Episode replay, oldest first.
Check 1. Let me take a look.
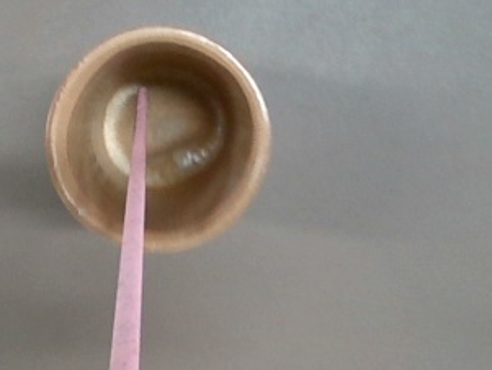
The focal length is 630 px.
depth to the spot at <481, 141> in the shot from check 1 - 36.6 cm.
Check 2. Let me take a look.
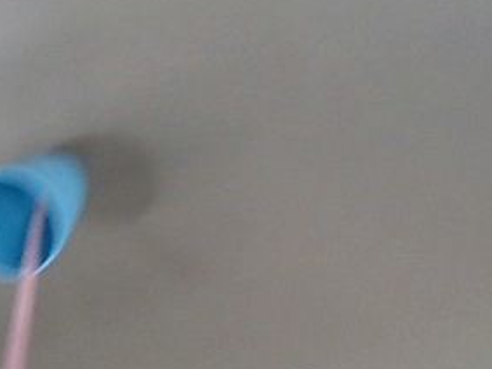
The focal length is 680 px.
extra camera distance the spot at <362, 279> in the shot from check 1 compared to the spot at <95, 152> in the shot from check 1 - 6.7 cm.
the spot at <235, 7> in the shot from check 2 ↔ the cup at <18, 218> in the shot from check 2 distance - 24.2 cm.
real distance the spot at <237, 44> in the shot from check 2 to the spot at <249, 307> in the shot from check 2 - 22.4 cm.
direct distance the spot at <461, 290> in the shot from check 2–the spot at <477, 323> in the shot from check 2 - 3.3 cm.
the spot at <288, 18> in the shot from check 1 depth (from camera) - 34.6 cm.
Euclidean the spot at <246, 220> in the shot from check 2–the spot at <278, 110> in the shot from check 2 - 9.6 cm.
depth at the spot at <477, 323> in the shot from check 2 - 58.3 cm.
